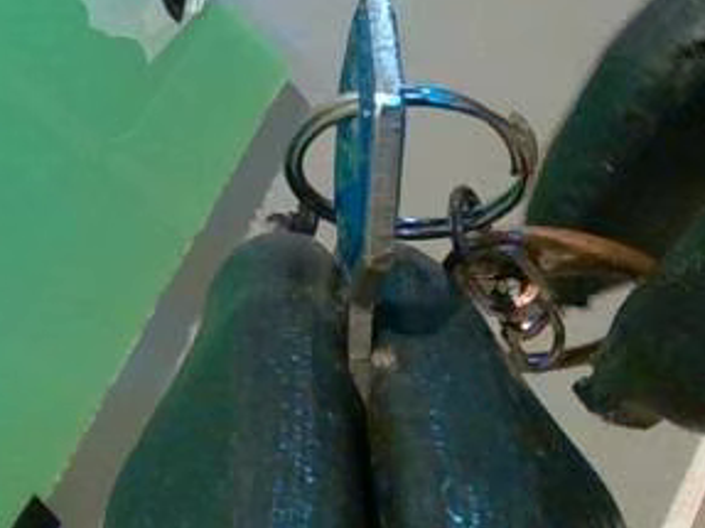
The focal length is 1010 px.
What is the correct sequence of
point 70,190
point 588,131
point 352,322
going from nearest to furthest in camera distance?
point 352,322 → point 588,131 → point 70,190

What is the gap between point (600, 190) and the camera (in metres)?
0.10

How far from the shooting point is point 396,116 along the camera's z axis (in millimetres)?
91

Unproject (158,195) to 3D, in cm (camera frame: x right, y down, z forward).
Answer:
(-7.7, -2.7, 38.9)

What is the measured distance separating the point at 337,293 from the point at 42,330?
0.30m

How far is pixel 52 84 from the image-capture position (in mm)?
343

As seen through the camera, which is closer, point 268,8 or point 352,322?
point 352,322

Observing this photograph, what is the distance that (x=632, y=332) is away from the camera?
0.10 metres

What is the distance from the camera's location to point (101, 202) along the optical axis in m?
0.37

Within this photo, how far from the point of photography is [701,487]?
861 millimetres

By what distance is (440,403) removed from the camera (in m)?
0.07

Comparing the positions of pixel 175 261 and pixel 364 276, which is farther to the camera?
pixel 175 261

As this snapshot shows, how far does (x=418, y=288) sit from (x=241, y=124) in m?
0.34

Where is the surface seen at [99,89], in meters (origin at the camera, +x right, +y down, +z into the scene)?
(-0.093, -0.064, 0.358)

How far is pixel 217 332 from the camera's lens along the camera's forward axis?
77 millimetres

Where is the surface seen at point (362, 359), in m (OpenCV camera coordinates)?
(0.001, 0.007, 0.079)

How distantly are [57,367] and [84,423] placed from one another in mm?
28

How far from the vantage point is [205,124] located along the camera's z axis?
0.40 m

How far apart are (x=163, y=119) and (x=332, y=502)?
0.34 metres

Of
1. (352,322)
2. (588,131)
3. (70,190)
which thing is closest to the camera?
(352,322)

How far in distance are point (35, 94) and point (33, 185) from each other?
3.2 centimetres
